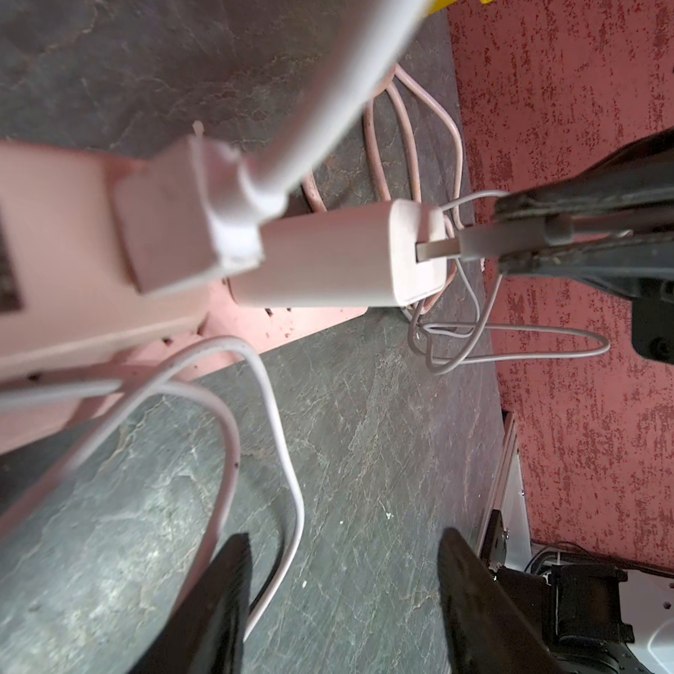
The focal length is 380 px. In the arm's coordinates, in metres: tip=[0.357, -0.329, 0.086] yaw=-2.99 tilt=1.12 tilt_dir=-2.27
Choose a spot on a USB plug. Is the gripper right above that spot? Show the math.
USB plug: pixel (485, 241)
Going straight down, the gripper lands at: (172, 506)
Gap right in the picture ~ 0.009 m
Gap up in the picture ~ 0.070 m
Picture right, in the arm's axes = (cos(yaw), sin(yaw)) = (cos(-2.99), sin(-2.99)) = (-0.989, -0.151)
Picture up, in the arm's axes = (-sin(yaw), cos(yaw)) = (0.151, -0.989)
Move = gap right * picture right + gap up * picture up = 0.009 * (-0.989, -0.151) + 0.070 * (0.151, -0.989) = (0.002, -0.071) m
New position = tip + move = (0.357, -0.329) + (0.002, -0.071) = (0.359, -0.400) m
Distance to move = sqrt(0.002**2 + (-0.071)**2) = 0.071 m
Lined up (within 0.02 m)? 0.071 >= 0.02, so no
